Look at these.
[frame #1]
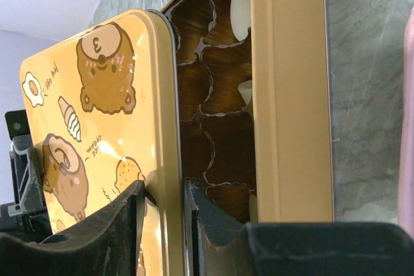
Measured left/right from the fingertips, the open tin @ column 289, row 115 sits 6.4 cm right.
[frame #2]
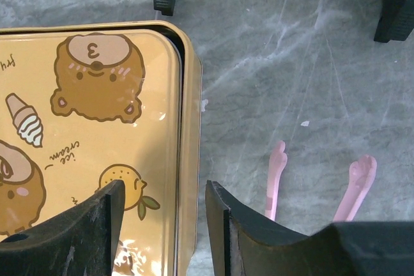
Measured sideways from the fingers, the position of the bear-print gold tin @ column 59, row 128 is 6.8 cm left.
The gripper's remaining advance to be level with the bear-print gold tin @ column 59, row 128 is 4.2 cm.
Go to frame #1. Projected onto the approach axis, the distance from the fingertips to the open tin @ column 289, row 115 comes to 2.4 cm.
